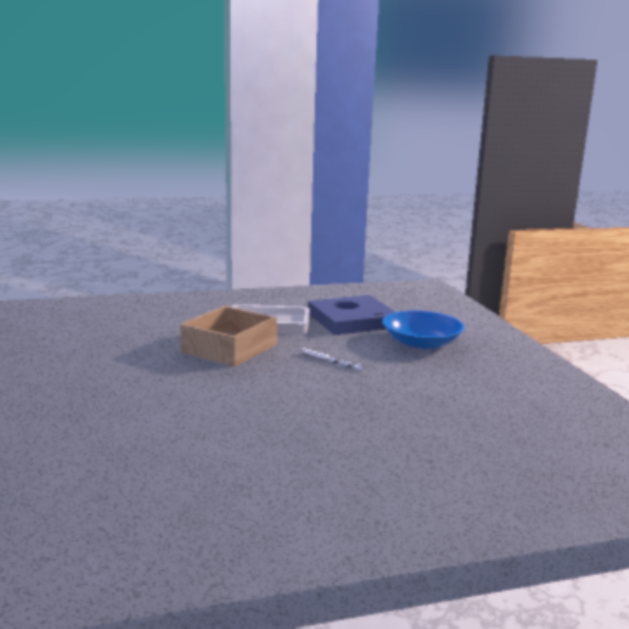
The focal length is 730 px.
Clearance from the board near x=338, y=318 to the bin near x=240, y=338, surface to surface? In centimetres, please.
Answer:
8
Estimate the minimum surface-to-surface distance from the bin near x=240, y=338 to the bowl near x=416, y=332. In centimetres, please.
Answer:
13
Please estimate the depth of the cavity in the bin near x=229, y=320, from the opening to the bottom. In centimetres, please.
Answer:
3
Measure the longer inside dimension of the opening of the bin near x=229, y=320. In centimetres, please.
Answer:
8
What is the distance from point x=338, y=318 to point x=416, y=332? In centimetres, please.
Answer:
10
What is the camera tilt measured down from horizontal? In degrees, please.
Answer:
19
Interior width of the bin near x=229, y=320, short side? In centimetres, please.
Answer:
7
